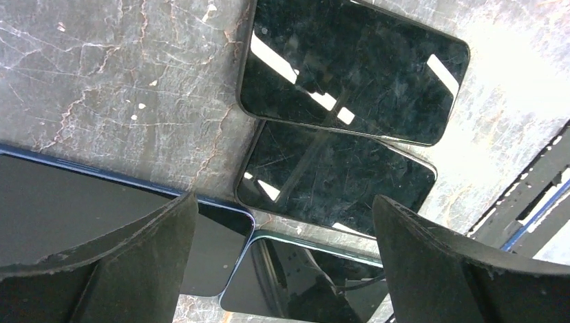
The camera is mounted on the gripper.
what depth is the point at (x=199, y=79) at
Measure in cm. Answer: 15.8 centimetres
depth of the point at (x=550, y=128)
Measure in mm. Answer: 255 millimetres
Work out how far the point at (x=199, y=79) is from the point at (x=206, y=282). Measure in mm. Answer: 134 millimetres
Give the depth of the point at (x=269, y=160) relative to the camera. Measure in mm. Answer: 181 millimetres
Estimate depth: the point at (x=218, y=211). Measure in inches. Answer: 7.3 inches
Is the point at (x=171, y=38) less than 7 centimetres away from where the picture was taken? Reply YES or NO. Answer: NO
